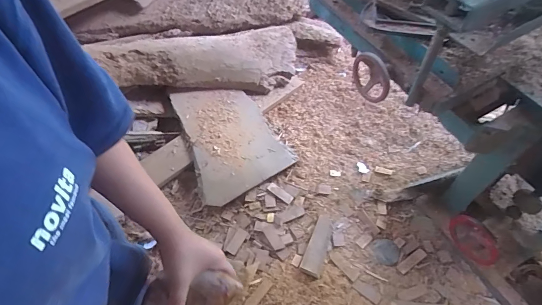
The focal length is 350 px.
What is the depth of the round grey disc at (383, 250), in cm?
135.9
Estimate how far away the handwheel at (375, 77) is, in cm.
91.4
